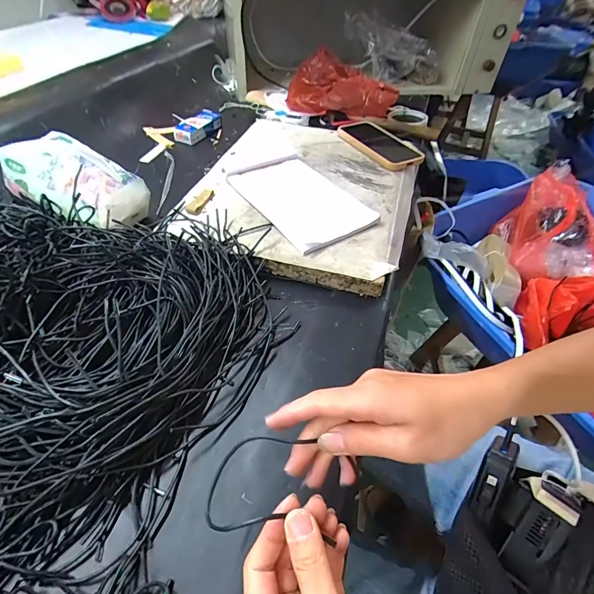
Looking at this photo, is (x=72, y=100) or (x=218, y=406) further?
(x=72, y=100)

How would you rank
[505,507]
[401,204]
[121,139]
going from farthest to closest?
1. [121,139]
2. [401,204]
3. [505,507]

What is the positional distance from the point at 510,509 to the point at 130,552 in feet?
1.072

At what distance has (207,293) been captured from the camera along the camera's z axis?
0.384 meters

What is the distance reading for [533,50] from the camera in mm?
1368

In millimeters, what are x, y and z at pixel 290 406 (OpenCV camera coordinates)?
(-4, 75, 248)

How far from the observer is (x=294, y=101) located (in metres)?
0.782

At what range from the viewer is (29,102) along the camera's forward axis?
62.3cm

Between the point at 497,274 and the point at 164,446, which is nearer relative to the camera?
the point at 164,446

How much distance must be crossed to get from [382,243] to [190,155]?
0.420 m

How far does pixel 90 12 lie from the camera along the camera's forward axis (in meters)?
1.090

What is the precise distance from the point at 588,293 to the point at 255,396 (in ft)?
2.116

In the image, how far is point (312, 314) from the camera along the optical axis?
16.04 inches

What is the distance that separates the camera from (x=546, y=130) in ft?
7.377

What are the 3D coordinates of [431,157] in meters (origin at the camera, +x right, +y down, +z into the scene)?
(0.284, -0.293, 0.762)

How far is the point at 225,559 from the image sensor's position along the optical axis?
0.254m

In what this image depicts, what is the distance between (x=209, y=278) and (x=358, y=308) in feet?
0.559

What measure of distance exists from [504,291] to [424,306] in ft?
2.379

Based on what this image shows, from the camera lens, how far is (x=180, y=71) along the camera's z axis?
85.1 centimetres

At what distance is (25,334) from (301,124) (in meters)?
0.618

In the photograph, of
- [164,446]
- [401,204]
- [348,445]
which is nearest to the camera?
[348,445]

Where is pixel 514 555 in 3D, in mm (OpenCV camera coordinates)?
(186, 220, 309)

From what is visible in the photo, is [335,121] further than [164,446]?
Yes
